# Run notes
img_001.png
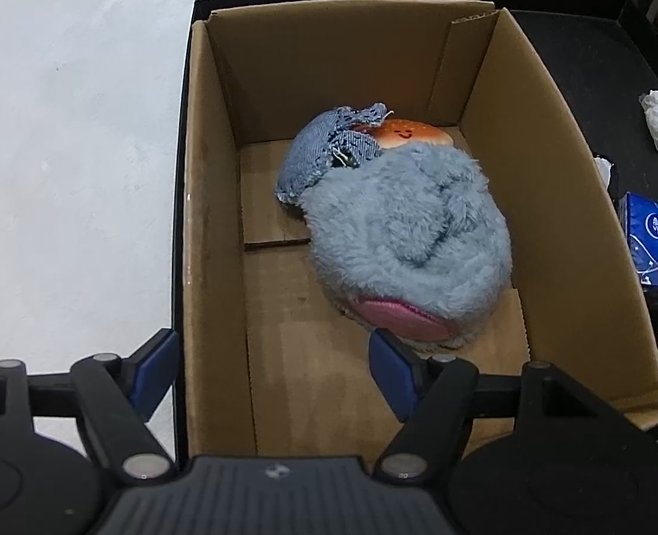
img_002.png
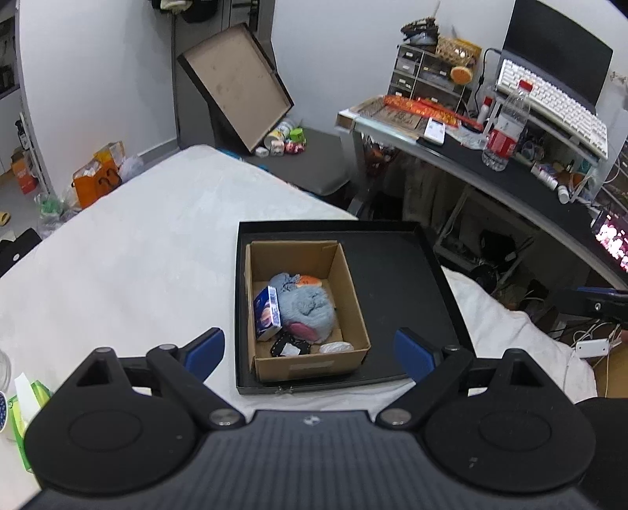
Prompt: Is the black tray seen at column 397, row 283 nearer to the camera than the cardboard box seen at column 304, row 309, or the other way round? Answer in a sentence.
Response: I'd say the cardboard box.

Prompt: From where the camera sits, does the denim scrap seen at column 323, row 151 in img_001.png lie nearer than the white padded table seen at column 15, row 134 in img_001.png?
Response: Yes

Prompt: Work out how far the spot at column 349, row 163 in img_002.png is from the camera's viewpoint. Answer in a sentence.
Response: It's roughly 76 centimetres from the lens.

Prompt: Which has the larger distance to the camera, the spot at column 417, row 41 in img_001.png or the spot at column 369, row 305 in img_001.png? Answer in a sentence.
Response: The spot at column 417, row 41 in img_001.png lies farther out.

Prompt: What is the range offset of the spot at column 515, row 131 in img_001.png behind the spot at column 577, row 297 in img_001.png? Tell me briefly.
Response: By about 3 centimetres.

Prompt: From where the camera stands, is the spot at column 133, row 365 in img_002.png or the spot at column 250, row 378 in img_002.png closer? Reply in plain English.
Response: The spot at column 133, row 365 in img_002.png, by the look of it.

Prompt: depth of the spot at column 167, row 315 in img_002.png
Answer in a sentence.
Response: That's 45 centimetres.

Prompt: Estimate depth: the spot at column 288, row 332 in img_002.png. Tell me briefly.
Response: Close to 43 centimetres.

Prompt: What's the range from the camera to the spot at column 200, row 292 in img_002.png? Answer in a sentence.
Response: I'd say 49 centimetres.

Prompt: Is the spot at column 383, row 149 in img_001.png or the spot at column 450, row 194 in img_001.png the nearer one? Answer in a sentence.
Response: The closer one is the spot at column 450, row 194 in img_001.png.

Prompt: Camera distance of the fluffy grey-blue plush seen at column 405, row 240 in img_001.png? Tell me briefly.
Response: About 16 centimetres from the camera.

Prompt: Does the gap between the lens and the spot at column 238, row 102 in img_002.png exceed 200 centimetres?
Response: No

